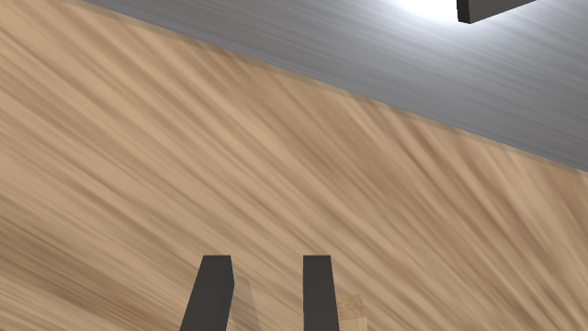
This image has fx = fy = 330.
Operator: So how far away from us is pixel (446, 220) in this picture? [centimetres] Answer in JSON.
Robot: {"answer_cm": 12.9}
Operator: Relative to the gripper, how far over to the left or right is pixel (446, 220)? [centimetres] Answer in JSON. Positive means right.
Robot: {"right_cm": 6.8}
Operator: depth of pixel (265, 95)
[centimetres] Answer in JSON.
Robot: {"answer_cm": 10.2}
